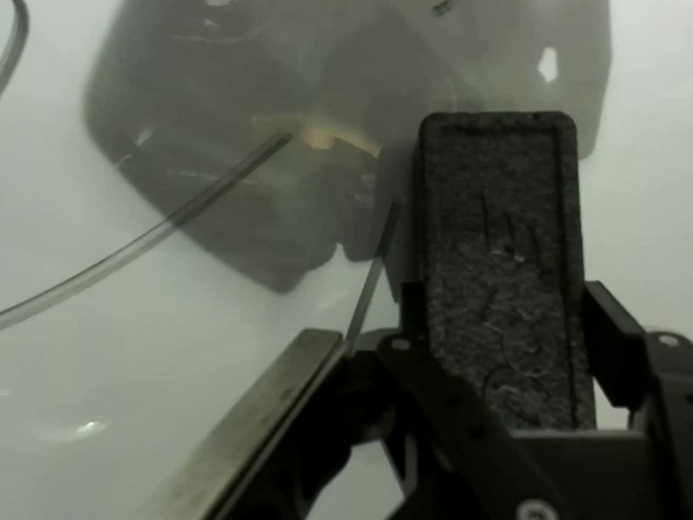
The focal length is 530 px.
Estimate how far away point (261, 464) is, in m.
0.086
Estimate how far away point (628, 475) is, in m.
0.087
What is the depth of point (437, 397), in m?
0.096
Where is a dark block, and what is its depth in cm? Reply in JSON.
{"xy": [499, 237], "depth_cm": 16.0}
